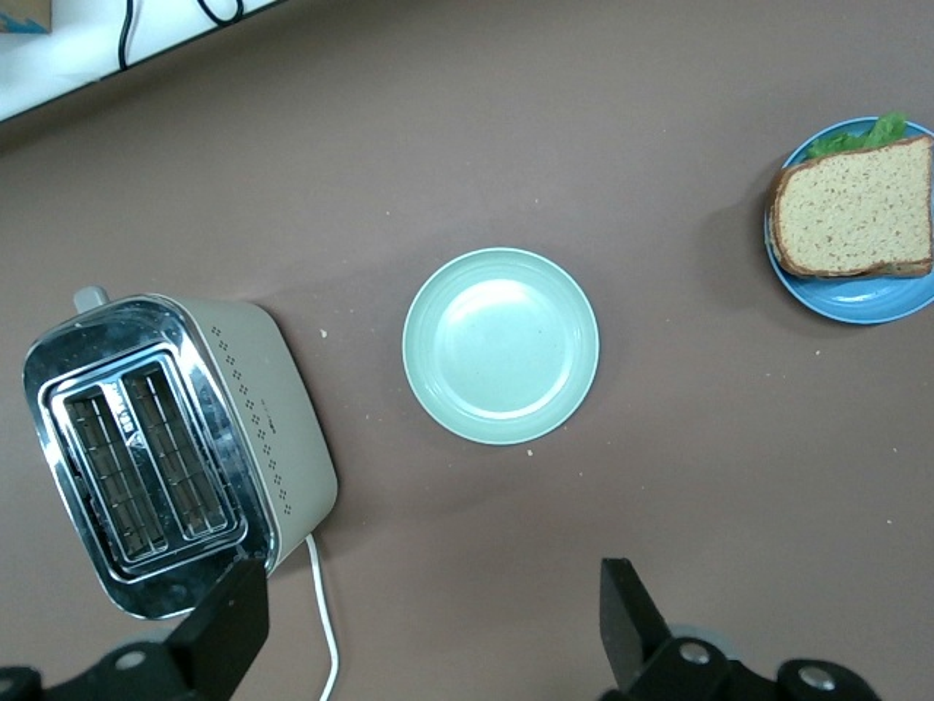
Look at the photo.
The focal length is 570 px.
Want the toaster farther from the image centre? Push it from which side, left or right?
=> Right.
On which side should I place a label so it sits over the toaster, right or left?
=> Left.
